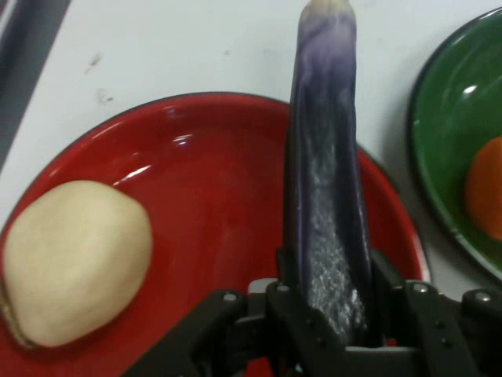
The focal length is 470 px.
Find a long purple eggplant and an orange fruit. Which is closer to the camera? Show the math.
Long purple eggplant: pixel (325, 189), depth ≈ 18.6 cm
Orange fruit: pixel (485, 189), depth ≈ 26.0 cm
Comparison: 18.6 < 26.0
Answer: long purple eggplant
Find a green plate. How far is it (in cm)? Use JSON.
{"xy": [447, 133], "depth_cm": 30.5}
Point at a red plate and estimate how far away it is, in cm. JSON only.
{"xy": [212, 197], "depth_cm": 30.9}
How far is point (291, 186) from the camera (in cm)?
19.1
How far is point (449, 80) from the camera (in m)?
0.307
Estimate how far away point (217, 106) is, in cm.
30.0
